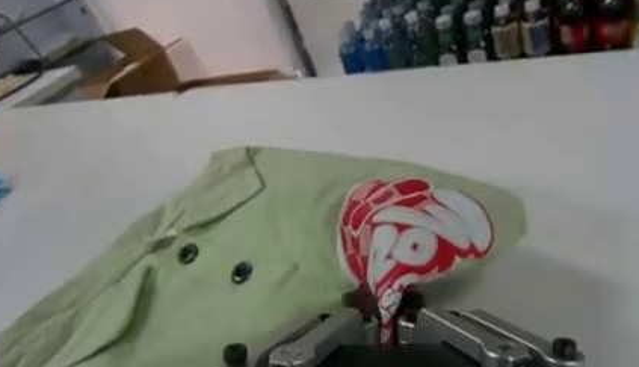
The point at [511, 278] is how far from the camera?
I'd estimate 24.6cm.
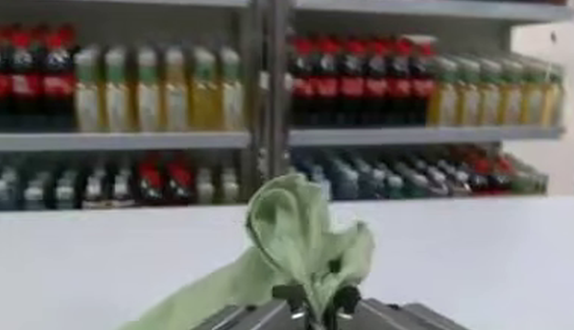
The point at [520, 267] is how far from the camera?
I'd estimate 50.1cm.
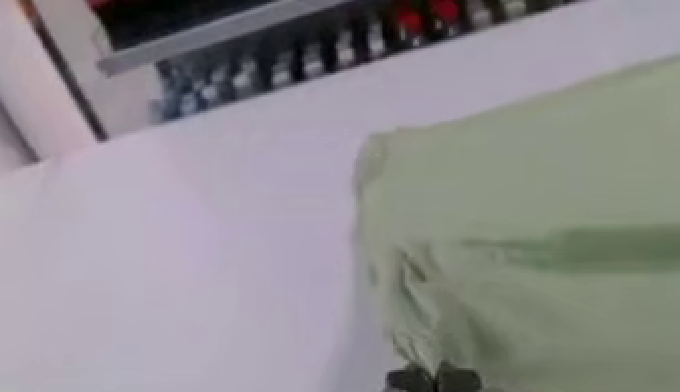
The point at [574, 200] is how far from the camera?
I'd estimate 35.1cm.
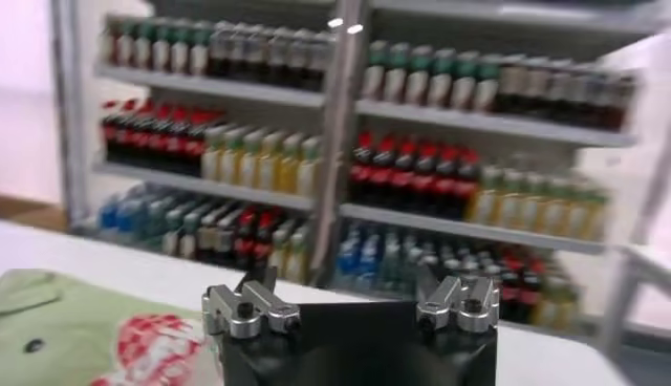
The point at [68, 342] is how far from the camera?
I'd estimate 36.5cm.
